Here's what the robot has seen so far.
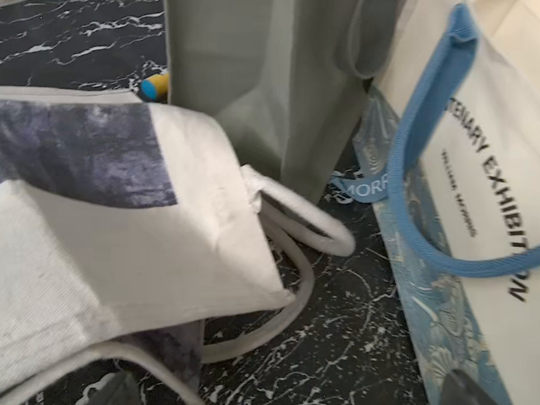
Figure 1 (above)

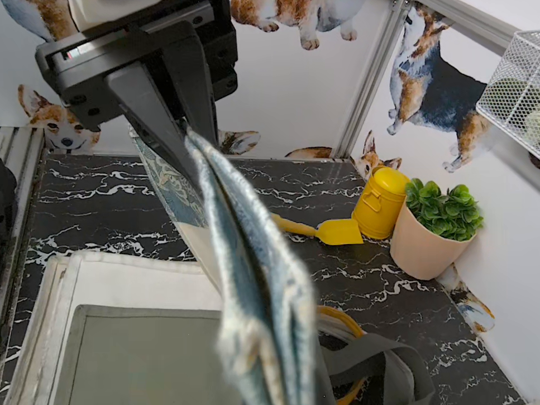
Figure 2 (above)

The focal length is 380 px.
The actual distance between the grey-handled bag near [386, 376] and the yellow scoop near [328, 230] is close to 301 mm.
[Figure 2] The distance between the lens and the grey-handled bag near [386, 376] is 497 mm.
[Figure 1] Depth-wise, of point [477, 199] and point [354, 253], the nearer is point [477, 199].
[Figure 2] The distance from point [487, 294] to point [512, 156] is 232 mm.
